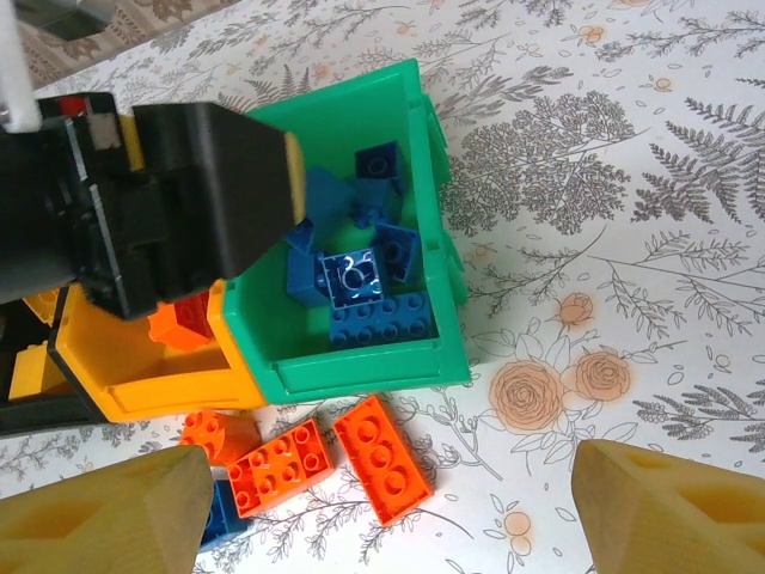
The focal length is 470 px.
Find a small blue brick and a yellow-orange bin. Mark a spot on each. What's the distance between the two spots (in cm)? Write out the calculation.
Small blue brick: pixel (356, 281), depth ≈ 28.8 cm
Yellow-orange bin: pixel (136, 379), depth ≈ 32.1 cm
Difference across the image ≈ 16.9 cm
Depth difference = 32.1 - 28.8 = 3.3 cm
Straight-line distance = √(difference across the image² + depth difference²) = √(16.9² + 3.3²) = 17.2 cm
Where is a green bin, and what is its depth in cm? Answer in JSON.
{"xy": [380, 107], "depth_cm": 28.9}
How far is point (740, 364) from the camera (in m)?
0.228
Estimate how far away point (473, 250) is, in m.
0.299
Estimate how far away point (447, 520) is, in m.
0.248
